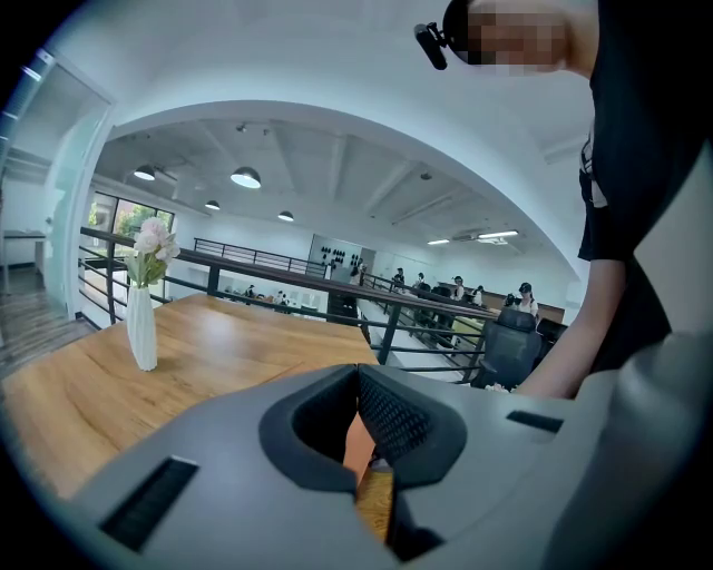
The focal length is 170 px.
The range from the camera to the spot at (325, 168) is 160 inches.
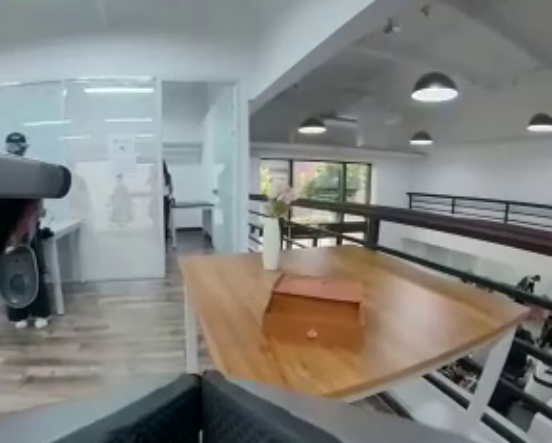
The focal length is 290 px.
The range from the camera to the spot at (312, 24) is 83 inches.
